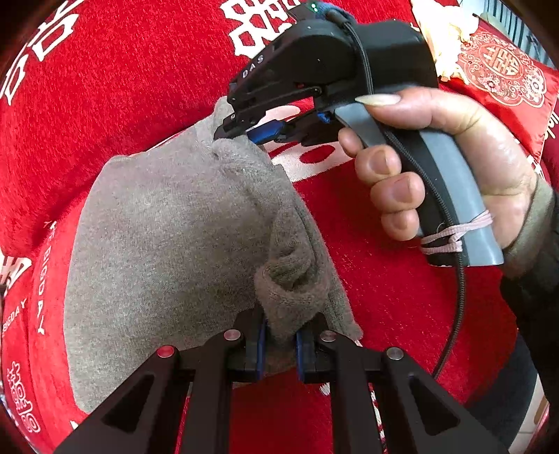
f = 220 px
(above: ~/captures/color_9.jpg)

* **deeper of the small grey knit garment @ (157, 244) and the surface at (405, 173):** small grey knit garment @ (157, 244)
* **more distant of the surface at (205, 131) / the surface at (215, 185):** surface at (205, 131)
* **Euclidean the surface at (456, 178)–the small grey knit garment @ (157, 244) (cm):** 18.3
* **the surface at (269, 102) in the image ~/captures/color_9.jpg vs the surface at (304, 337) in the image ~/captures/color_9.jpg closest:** surface at (304, 337) in the image ~/captures/color_9.jpg
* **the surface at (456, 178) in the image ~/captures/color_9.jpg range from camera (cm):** 7.1
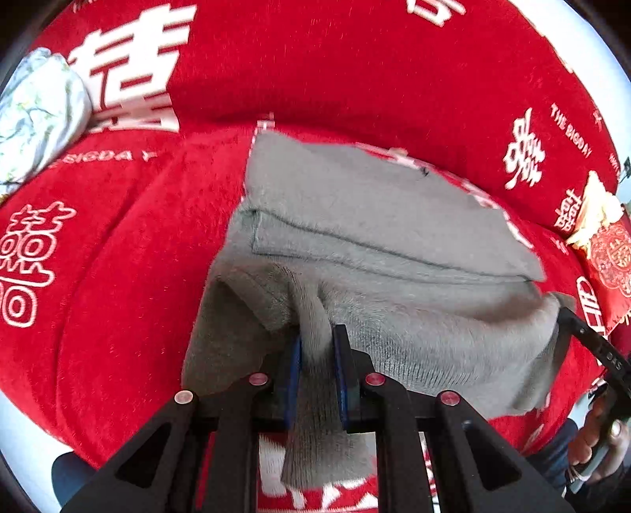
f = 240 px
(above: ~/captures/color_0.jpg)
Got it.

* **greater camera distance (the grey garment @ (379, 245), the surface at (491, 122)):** surface at (491, 122)
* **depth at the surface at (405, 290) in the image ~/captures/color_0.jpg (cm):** 19.8
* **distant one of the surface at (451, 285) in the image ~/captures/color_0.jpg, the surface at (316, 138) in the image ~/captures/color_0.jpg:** surface at (316, 138) in the image ~/captures/color_0.jpg
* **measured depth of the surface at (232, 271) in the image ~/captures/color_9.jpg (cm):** 12.9
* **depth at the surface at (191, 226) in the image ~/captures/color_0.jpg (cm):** 19.8
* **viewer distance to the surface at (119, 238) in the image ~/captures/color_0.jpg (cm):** 18.7
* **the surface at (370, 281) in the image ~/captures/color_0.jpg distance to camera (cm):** 19.5
